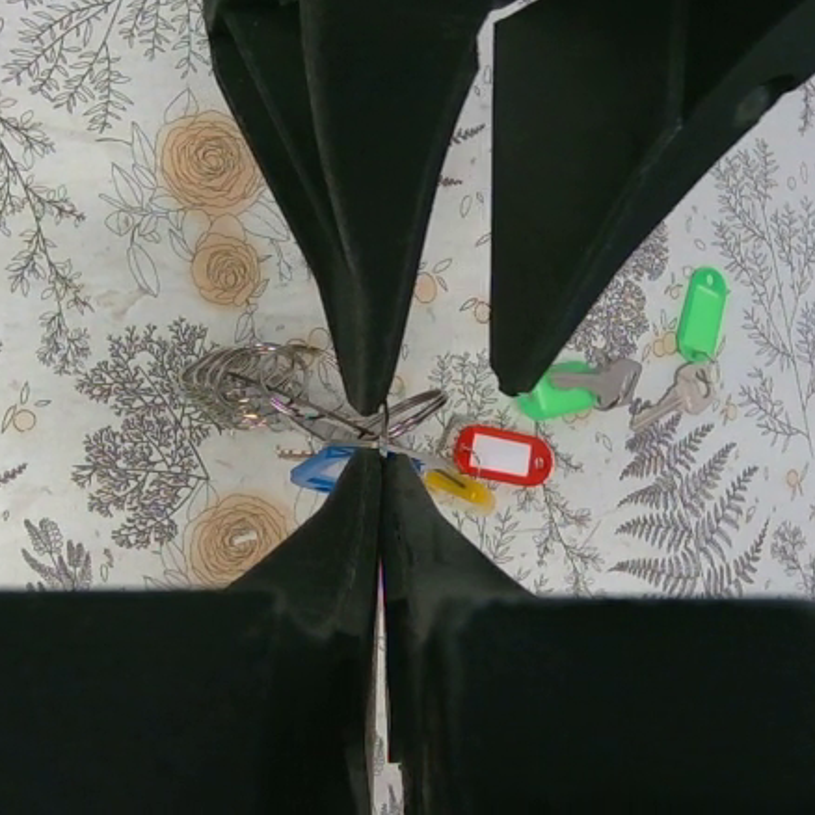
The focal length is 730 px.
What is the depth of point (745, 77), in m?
0.095
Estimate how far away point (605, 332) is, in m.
0.338
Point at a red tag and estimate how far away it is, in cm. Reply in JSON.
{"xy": [503, 454], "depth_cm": 31.4}
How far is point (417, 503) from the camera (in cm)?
11.1
